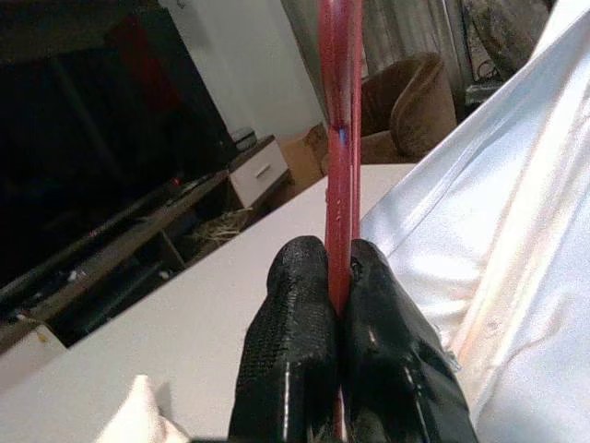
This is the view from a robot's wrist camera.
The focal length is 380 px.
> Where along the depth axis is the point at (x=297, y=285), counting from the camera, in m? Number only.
0.071
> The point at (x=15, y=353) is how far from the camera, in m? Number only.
0.949
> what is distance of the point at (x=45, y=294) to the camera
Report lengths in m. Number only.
1.075
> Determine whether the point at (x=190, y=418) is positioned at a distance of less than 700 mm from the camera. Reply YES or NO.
YES.
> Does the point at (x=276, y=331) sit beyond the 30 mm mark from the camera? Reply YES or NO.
YES.
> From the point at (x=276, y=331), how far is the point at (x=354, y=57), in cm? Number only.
5.0
